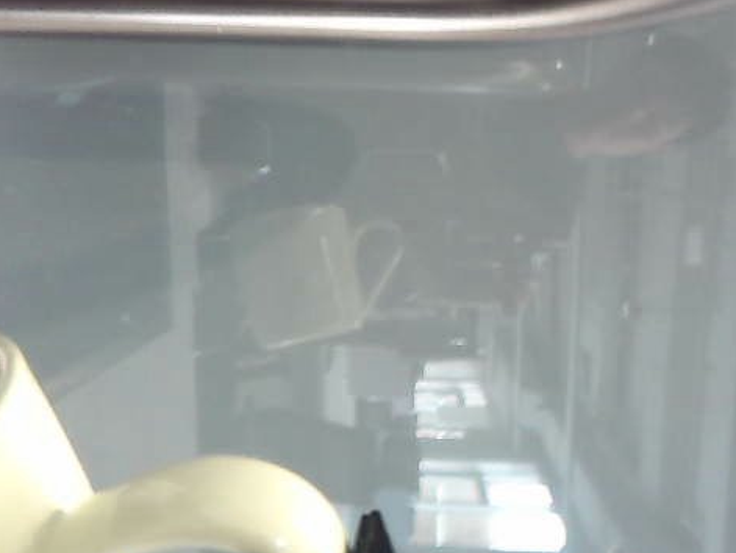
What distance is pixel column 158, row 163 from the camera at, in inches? Around 12.7 inches.
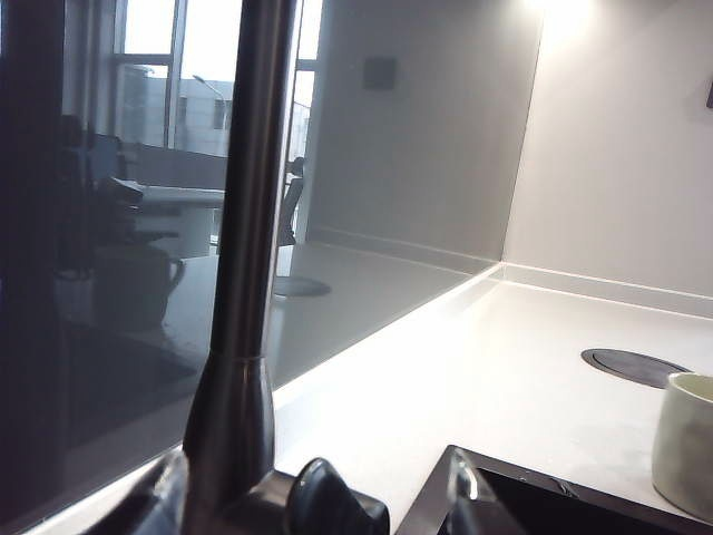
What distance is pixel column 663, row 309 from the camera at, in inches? Around 46.8 inches.
